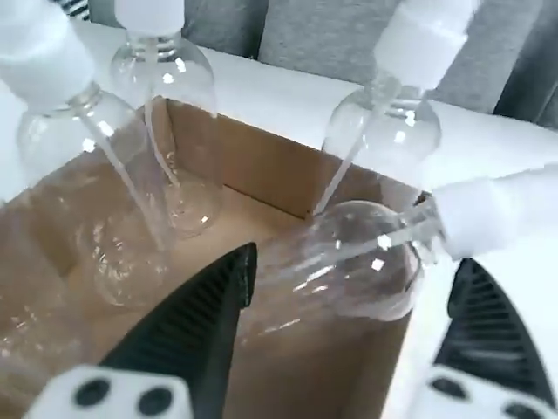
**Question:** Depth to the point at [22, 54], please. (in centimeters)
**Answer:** That's 9.5 cm.

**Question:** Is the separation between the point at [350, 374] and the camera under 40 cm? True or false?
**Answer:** True

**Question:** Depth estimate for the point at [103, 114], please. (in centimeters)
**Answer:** Looks like 12.1 cm.

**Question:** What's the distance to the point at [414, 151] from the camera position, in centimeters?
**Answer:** That's 13.8 cm.

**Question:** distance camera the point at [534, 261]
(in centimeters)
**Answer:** The depth is 24.2 cm.

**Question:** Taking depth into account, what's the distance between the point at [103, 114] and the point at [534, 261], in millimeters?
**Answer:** That's roughly 248 mm.

